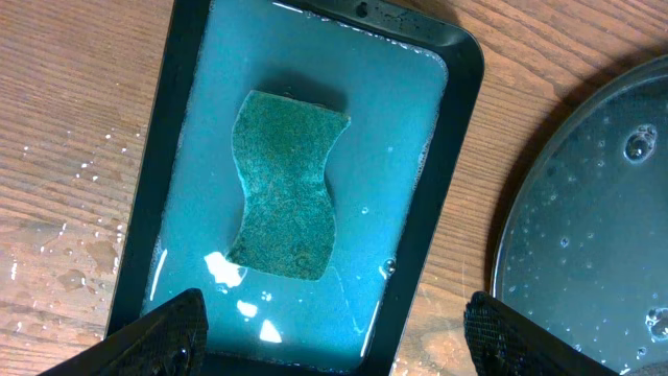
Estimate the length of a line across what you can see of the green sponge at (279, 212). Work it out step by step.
Physical size ~ 11.5 cm
Endpoints: (272, 274), (294, 99)
Apparent size = sqrt((294 - 272)**2 + (274 - 99)**2) = 176 px
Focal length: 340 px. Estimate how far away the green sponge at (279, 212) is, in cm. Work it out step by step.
Distance = focal length * physical size / apparent size = 340 * 11.5 / 176 = 22.2 cm
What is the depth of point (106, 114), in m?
0.225
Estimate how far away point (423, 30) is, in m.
0.229
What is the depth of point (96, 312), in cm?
24.4
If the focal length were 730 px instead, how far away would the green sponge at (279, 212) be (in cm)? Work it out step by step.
Distance = focal length * physical size / apparent size = 730 * 11.5 / 176 = 47.7 cm
